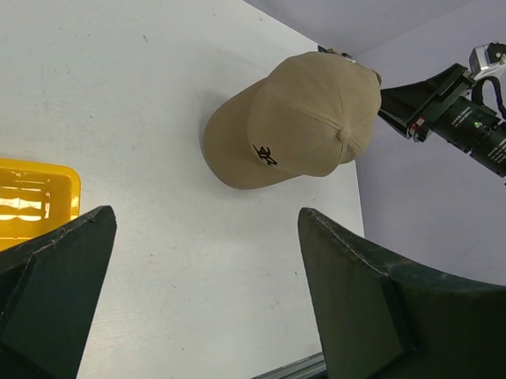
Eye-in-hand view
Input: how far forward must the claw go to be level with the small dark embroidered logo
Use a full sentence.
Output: Counting only the direction the gripper points, the small dark embroidered logo is ahead of the jaw tips by 0.257 metres.
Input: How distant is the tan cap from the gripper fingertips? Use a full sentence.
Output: Right now, the tan cap is 0.315 metres from the gripper tips.
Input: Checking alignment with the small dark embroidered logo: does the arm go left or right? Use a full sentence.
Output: To reach the small dark embroidered logo, the hand has to go right.
